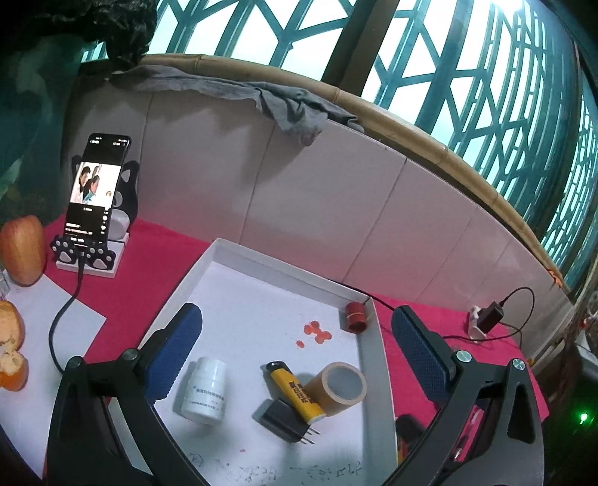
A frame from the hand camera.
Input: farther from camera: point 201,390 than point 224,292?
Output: no
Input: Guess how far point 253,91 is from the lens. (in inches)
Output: 9.8 in
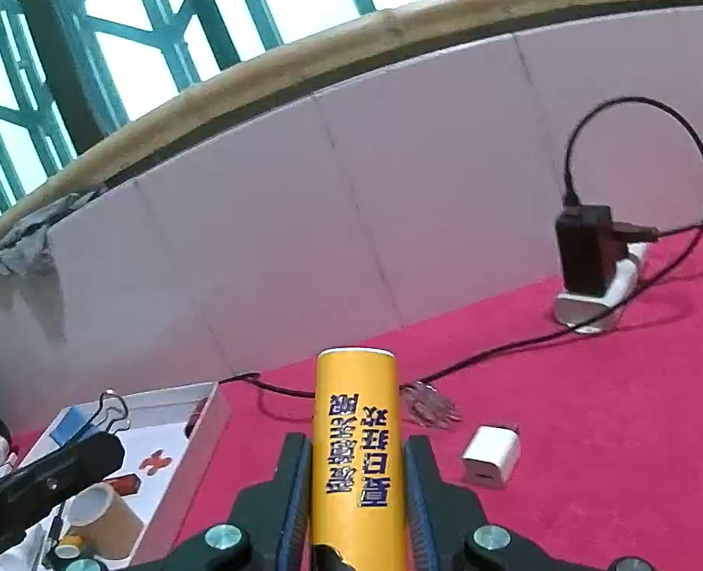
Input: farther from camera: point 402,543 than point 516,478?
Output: no
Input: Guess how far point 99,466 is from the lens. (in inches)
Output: 6.9 in
